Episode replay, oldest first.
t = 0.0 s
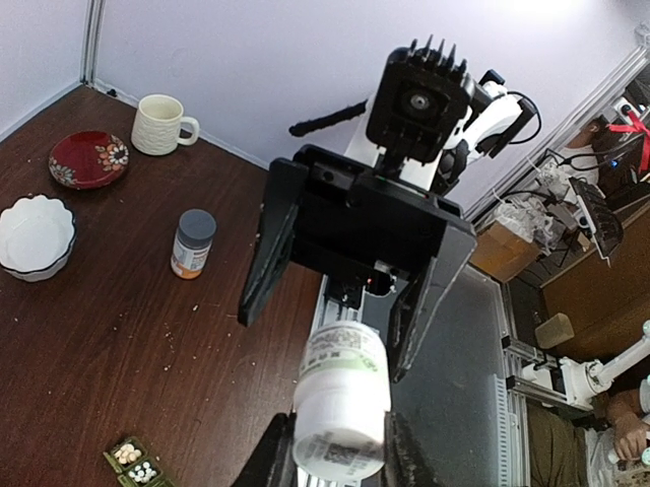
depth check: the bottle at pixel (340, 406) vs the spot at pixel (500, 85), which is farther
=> the spot at pixel (500, 85)
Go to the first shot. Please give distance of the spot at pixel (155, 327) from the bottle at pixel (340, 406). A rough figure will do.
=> 43 centimetres
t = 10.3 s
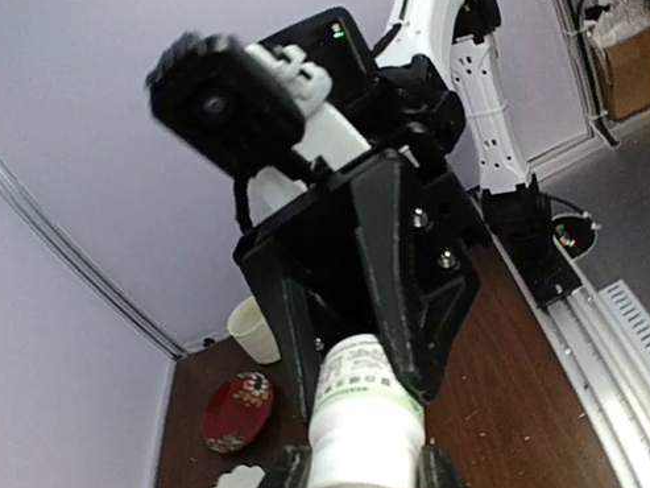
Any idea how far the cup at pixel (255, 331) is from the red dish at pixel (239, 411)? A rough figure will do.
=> 14 centimetres
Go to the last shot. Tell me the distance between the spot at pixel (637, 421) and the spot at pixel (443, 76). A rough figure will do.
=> 41 centimetres
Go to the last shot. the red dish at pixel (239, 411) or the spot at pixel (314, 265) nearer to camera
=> the spot at pixel (314, 265)
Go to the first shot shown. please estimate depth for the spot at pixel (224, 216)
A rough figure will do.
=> 60 centimetres
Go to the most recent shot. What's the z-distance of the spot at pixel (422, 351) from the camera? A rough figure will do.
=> 12 centimetres
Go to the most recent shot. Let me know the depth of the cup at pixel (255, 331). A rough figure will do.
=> 72 centimetres
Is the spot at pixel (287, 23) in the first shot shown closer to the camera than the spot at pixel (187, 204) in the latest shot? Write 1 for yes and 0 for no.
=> 1
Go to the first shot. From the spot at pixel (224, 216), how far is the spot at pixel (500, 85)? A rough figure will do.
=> 50 centimetres
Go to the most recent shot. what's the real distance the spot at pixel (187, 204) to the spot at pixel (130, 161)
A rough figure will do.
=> 13 centimetres
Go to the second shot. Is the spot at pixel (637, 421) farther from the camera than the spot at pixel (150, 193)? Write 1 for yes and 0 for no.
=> 0
